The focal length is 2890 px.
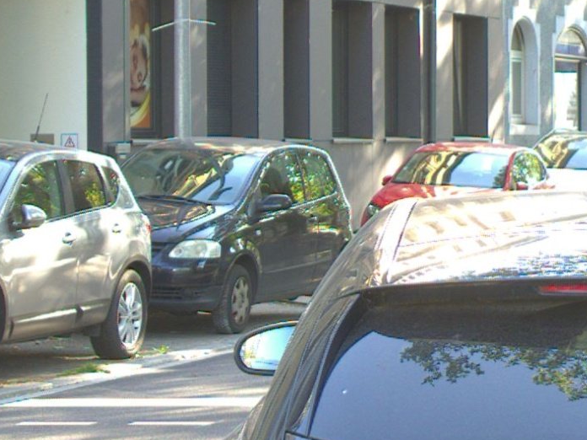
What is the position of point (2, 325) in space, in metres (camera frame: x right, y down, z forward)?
(-1.89, 0.68, 18.79)

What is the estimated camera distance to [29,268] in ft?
62.4

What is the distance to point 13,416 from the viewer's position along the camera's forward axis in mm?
17307

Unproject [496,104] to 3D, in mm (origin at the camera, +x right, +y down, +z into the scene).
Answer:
(3356, -1905, 47874)

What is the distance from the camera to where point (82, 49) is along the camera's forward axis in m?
32.2

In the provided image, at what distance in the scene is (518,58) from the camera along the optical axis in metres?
47.8

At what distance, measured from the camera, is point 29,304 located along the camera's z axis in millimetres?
19176

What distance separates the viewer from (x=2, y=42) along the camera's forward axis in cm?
2894

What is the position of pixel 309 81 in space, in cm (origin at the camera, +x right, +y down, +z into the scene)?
(22, -187, 3928)

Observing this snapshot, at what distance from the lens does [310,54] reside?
39312mm

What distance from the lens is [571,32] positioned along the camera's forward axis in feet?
172

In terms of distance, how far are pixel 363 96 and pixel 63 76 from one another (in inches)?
409

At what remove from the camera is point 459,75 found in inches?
1761
